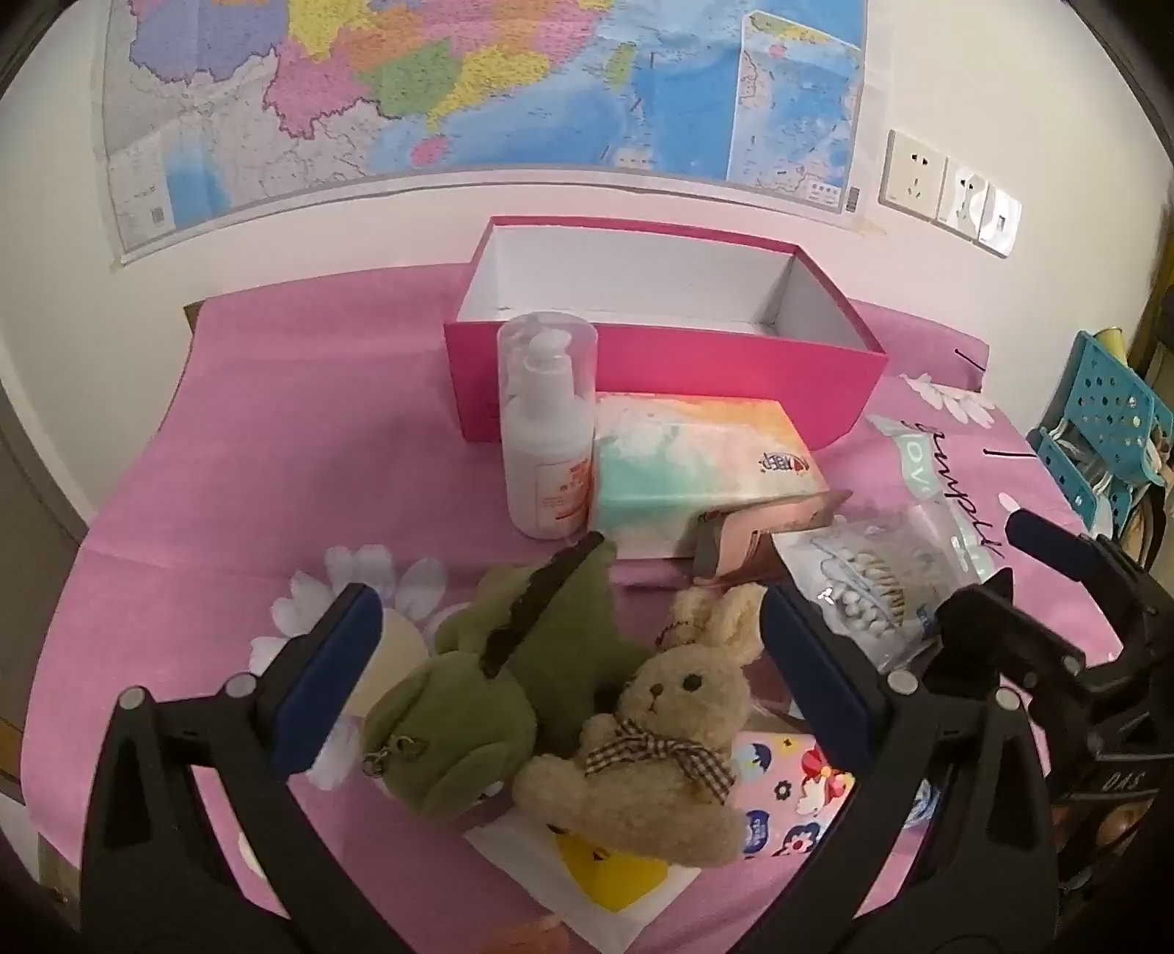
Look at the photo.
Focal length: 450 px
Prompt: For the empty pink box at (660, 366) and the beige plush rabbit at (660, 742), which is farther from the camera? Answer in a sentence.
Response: Of the pair the empty pink box at (660, 366) and the beige plush rabbit at (660, 742), the one farther out is the empty pink box.

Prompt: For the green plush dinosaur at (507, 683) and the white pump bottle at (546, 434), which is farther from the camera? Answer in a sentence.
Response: Of the pair the green plush dinosaur at (507, 683) and the white pump bottle at (546, 434), the one farther out is the white pump bottle.

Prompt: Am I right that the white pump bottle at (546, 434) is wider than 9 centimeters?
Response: No.

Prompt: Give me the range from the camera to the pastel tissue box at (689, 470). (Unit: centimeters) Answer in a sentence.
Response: The camera is separated from the pastel tissue box at (689, 470) by 20.7 centimeters.

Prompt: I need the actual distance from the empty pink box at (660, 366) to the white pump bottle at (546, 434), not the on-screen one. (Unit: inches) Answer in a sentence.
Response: The Euclidean distance from the empty pink box at (660, 366) to the white pump bottle at (546, 434) measures 3.6 inches.

